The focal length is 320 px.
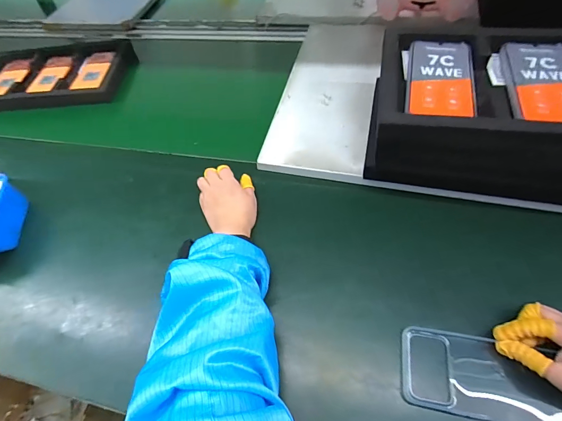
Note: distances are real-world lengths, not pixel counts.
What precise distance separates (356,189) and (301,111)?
190mm

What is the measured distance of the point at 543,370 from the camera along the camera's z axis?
333 millimetres

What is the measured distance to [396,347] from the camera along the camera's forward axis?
0.384m

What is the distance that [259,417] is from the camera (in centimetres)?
22.7

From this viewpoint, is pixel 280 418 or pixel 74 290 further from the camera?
pixel 74 290

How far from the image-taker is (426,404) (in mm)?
350

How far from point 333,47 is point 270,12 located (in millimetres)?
246

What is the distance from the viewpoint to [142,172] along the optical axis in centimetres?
55.7

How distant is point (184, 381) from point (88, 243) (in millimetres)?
352

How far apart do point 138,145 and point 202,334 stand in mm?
441

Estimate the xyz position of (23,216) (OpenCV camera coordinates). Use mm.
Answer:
(-435, 10, 514)

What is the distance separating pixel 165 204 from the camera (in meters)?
0.512

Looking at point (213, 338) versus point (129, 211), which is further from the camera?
point (129, 211)

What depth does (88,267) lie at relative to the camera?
1.542 feet

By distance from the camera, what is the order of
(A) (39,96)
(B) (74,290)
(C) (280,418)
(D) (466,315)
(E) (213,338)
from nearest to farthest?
(C) (280,418), (E) (213,338), (D) (466,315), (B) (74,290), (A) (39,96)

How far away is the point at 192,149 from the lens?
592 millimetres

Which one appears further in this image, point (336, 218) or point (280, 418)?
point (336, 218)

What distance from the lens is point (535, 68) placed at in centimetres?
41.8

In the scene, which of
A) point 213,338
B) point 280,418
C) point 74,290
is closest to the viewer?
point 280,418

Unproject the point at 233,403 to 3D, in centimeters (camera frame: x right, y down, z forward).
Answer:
(-3.6, 14.7, 24.2)

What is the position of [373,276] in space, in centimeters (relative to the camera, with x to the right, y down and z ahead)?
(12.2, 8.8, 43.5)

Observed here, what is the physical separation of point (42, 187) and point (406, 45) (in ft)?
2.120

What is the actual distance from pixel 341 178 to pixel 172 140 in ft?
1.085
